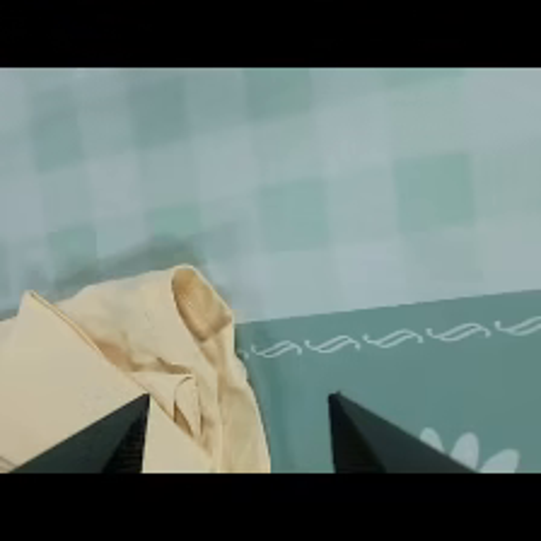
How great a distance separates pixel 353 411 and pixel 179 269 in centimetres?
20.3

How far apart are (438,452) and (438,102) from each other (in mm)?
224

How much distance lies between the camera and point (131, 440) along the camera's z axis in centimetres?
16.8

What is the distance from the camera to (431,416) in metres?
0.320

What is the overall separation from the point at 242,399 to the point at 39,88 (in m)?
0.250

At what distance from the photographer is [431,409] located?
320 mm

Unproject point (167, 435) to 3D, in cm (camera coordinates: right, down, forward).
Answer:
(-4.3, 8.8, 35.9)

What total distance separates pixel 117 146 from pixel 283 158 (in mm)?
113

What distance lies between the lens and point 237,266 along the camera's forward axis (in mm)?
349

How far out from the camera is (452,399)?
31.5 cm

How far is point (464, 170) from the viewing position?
0.993 ft

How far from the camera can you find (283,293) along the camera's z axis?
34.2 centimetres

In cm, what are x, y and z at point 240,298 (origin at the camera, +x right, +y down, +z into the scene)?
(0.3, -0.2, 35.1)

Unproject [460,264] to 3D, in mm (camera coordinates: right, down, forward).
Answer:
(125, -20, 308)

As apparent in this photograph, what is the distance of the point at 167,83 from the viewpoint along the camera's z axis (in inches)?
13.75

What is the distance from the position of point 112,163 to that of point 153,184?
1.30 inches

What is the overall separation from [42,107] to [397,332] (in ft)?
0.909

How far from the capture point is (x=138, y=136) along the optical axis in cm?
35.9
